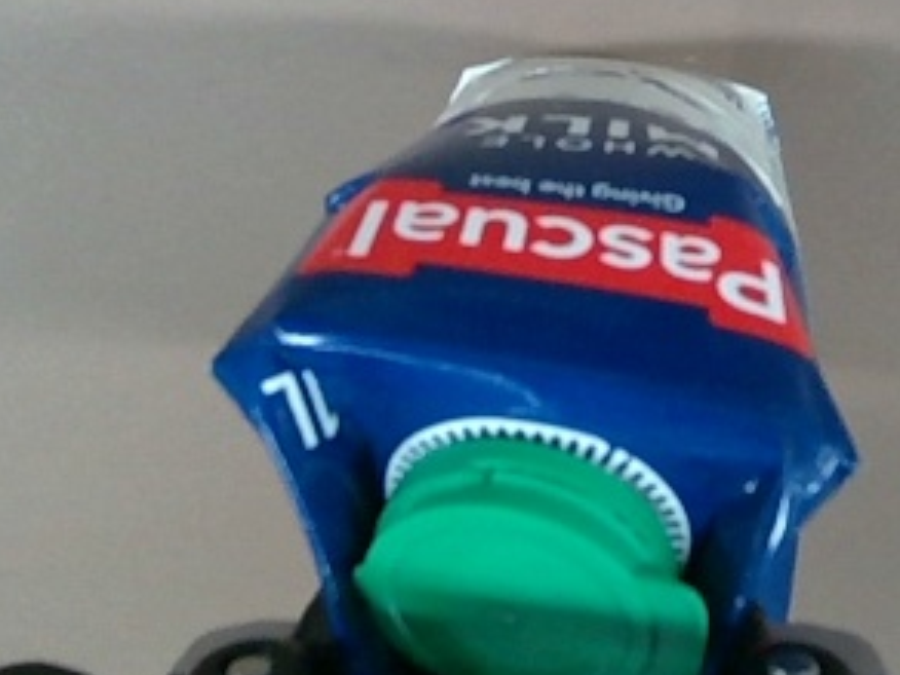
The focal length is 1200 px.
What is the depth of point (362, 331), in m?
0.117
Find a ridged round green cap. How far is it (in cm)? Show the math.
Location: (531, 562)
Edge pixels: (385, 506), (702, 664)
Size in the image = √((702 - 385)² + (664 - 506)²) = 354 px
Actual size ≈ 3.4 cm
Depth = focal length · actual size / size in the image = 1200 · 3.4 / 354 = 11.5 cm
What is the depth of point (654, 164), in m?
0.159
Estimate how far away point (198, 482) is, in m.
0.379
